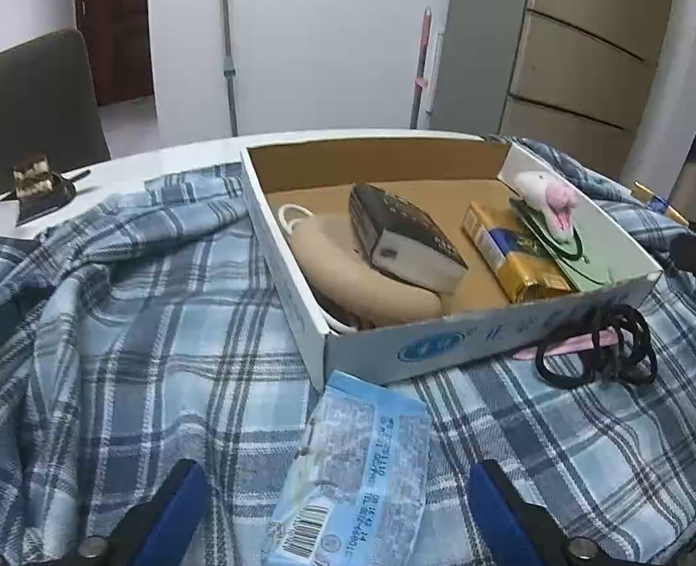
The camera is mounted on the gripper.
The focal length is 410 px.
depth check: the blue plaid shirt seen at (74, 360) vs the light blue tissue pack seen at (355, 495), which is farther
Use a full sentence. Of the blue plaid shirt seen at (74, 360) and the light blue tissue pack seen at (355, 495), the more remote from the camera is the blue plaid shirt.
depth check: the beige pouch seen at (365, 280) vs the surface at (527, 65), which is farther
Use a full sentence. Of the beige pouch seen at (365, 280) and the surface at (527, 65), the more remote from the camera is the surface at (527, 65).
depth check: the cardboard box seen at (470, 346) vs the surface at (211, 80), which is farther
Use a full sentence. Of the cardboard box seen at (470, 346) and the surface at (211, 80), the more remote from the camera is the surface at (211, 80).
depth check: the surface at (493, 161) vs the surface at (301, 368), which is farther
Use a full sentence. Of the surface at (493, 161) and the surface at (301, 368), the more remote from the camera is the surface at (493, 161).
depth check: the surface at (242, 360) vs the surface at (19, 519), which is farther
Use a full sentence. Of the surface at (242, 360) and the surface at (19, 519), the more remote from the camera is the surface at (242, 360).
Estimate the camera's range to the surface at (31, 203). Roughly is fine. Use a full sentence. Seen from the camera, the surface at (31, 203) lies at a depth of 11 in.
